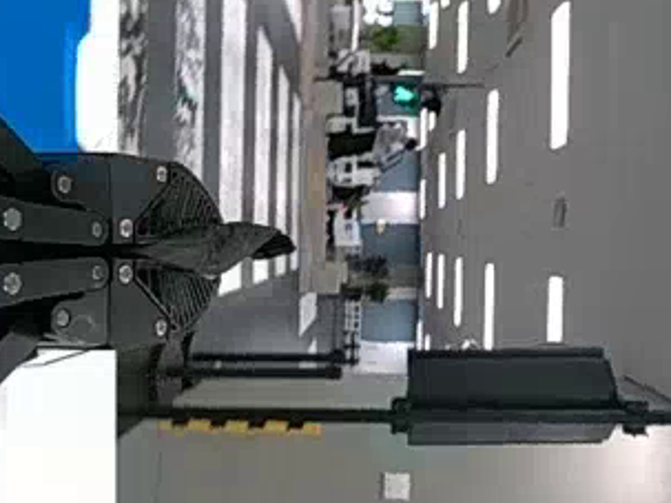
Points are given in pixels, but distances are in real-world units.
Going straight from the point at (457, 329) to the point at (280, 87) covers 5.20 m.
Depth-wise, of the point at (136, 470) and the point at (563, 47), the nearer is the point at (136, 470).
Of the pair the point at (647, 27) and the point at (523, 103), the one farther out is the point at (523, 103).
Relative to the camera, the point at (280, 87) sits at a depth of 5.02 m.
Depth-wise, the point at (457, 329) exceeds the point at (559, 74) by 4.23 m.
